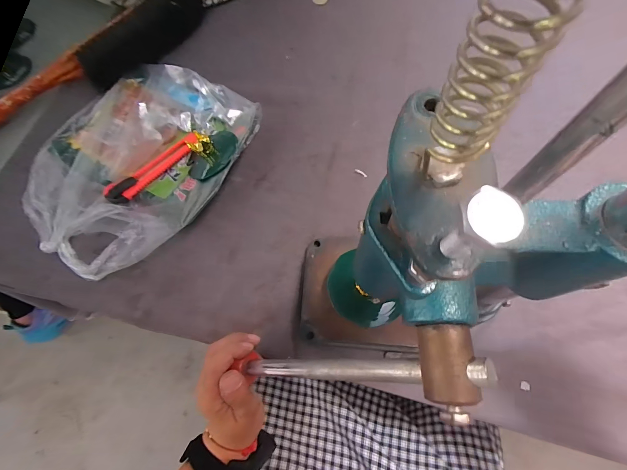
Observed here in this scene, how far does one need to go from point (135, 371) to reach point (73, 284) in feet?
2.65

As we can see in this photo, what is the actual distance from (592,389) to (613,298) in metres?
0.10

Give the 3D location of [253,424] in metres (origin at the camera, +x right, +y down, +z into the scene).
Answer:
(-0.057, 0.183, 0.304)

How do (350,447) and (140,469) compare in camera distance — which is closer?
(350,447)

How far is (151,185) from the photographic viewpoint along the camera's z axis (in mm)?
394

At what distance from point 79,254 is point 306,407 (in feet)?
1.19

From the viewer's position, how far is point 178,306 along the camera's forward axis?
36.2 centimetres

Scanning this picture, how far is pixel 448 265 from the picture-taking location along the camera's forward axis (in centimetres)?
9.8

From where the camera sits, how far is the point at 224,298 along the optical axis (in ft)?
1.17

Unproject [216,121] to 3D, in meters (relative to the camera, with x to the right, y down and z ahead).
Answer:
(-0.130, -0.152, 0.422)

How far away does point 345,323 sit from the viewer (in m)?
0.32

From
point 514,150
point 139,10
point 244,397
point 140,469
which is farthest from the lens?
point 140,469

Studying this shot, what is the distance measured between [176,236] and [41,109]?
328 millimetres

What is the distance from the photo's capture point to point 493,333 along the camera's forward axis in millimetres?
328

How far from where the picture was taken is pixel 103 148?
403 millimetres

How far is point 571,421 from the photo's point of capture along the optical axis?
29.7cm

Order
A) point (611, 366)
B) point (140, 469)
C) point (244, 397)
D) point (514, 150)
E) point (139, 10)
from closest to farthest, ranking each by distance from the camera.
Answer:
point (244, 397) → point (611, 366) → point (514, 150) → point (139, 10) → point (140, 469)

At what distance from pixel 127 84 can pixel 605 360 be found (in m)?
0.66

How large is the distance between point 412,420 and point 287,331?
28.7cm

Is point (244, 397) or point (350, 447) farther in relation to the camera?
point (350, 447)

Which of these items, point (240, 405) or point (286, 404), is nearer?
point (240, 405)

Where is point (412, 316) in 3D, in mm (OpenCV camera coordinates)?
(53, 43, 167)

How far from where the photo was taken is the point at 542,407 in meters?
0.30
